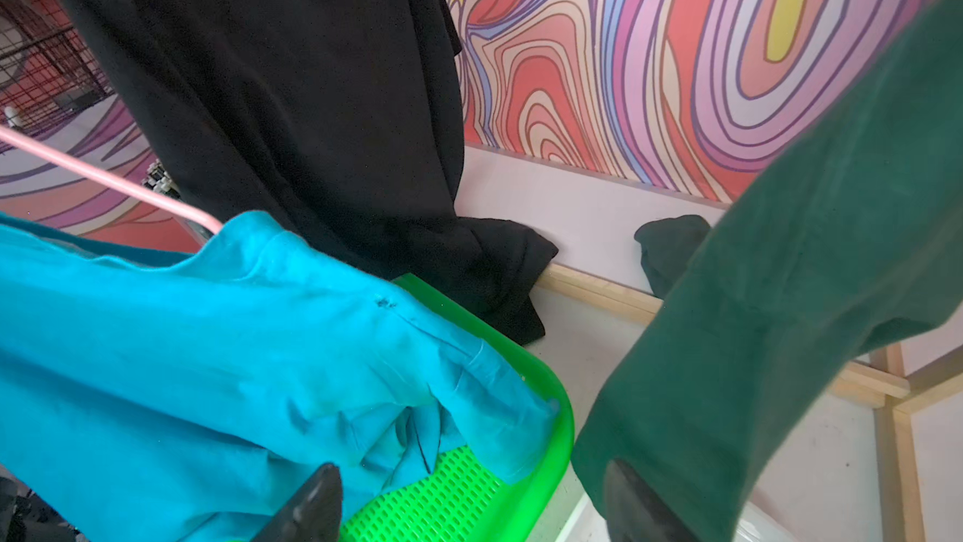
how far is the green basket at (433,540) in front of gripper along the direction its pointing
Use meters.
roughly 0.123 m
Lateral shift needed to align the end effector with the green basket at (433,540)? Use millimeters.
left 38 mm
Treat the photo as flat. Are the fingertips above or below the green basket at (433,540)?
above
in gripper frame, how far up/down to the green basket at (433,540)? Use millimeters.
down 247 mm
